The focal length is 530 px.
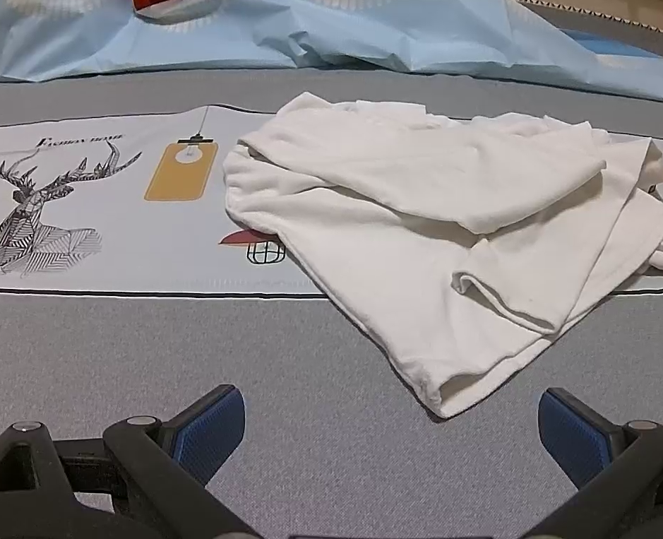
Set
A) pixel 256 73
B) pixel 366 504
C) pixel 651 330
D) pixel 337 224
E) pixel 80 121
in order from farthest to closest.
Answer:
pixel 256 73
pixel 80 121
pixel 337 224
pixel 651 330
pixel 366 504

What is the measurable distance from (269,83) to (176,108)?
0.14 m

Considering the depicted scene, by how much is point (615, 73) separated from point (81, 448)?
0.96 meters

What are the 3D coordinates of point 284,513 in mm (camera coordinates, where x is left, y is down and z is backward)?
(28, 131, -265)

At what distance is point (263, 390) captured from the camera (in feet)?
1.07

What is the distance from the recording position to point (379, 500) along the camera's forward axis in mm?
271

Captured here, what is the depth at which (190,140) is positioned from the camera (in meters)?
0.57

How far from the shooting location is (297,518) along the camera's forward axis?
0.859 ft

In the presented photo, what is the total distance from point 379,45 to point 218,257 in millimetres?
480

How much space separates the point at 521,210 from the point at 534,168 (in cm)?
5.9

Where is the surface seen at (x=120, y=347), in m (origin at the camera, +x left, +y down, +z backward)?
(0.149, 0.053, -0.348)

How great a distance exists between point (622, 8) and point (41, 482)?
63.40 inches

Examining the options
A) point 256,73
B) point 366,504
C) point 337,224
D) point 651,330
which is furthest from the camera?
point 256,73

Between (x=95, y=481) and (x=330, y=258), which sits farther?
(x=330, y=258)

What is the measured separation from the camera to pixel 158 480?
0.08 meters

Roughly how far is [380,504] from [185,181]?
36.3 cm

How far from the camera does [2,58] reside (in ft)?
2.38

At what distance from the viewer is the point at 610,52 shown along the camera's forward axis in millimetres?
919

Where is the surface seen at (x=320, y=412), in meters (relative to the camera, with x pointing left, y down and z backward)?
(0.008, 0.087, -0.316)

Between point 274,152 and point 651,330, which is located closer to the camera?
point 651,330

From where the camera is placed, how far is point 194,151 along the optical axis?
0.55 meters

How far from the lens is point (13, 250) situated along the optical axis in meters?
0.42

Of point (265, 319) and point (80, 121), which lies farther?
point (80, 121)
